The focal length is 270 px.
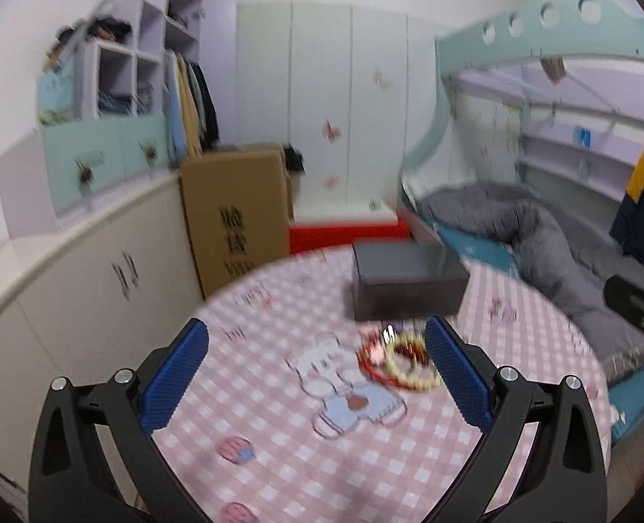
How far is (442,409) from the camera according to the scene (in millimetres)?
207

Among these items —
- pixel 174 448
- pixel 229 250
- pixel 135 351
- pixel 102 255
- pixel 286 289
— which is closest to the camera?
pixel 174 448

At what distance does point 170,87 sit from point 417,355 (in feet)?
4.47

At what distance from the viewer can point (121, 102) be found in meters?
0.63

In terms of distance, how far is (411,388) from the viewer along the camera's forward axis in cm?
23.4

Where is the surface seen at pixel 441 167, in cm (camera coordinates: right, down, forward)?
(87.3, -67.1, 172.8)

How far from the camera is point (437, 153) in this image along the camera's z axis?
1.68 metres

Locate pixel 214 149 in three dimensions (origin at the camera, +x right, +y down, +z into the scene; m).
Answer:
(-0.653, -0.674, 1.431)

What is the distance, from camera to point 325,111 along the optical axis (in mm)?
1516

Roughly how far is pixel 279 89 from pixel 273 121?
0.717ft

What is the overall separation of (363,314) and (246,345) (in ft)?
0.47

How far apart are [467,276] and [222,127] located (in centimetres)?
161.3

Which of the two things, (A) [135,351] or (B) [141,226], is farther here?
(B) [141,226]

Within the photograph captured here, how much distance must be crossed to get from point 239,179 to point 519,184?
2.23 m

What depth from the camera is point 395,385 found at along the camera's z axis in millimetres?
239

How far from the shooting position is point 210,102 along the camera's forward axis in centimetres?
125.0

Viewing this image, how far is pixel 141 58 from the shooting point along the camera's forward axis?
26.13 inches

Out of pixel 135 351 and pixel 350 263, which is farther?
pixel 135 351

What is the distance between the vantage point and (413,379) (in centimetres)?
24.2

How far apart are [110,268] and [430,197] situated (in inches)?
62.54

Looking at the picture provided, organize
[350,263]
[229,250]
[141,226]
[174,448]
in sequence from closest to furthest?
[174,448] < [350,263] < [141,226] < [229,250]

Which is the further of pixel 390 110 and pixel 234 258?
pixel 390 110

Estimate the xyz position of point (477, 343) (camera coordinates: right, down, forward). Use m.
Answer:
(0.188, 0.102, 0.276)
